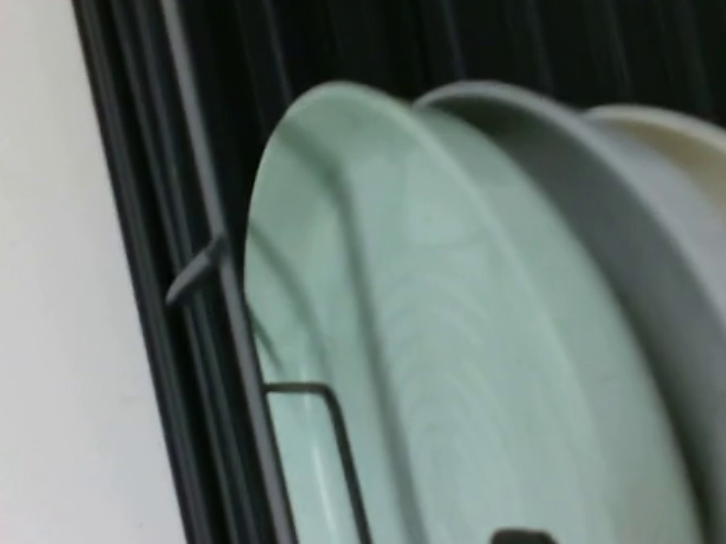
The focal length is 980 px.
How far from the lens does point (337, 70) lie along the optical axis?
0.314m

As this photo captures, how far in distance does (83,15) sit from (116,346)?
0.102m

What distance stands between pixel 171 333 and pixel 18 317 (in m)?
0.048

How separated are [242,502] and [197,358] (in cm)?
4.4

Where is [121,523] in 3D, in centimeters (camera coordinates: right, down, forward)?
(-7.6, 7.9, 30.3)

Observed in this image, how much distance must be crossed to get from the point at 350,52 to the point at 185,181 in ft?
0.234

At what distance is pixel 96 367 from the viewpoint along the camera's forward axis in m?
0.305

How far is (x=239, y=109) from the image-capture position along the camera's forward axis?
30.0 cm

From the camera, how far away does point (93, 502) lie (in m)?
0.301

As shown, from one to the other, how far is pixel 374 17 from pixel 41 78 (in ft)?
0.346

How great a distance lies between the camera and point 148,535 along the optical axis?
0.305 metres

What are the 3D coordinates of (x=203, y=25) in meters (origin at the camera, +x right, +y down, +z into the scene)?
(-0.048, -0.074, 0.300)

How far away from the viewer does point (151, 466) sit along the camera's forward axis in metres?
0.307

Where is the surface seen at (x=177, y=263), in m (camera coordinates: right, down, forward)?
(-0.054, -0.002, 0.288)

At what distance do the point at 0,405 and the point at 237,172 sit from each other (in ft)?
0.331

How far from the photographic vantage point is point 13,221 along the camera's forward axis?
0.302m

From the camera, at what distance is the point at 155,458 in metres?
0.307

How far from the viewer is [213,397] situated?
28.5cm
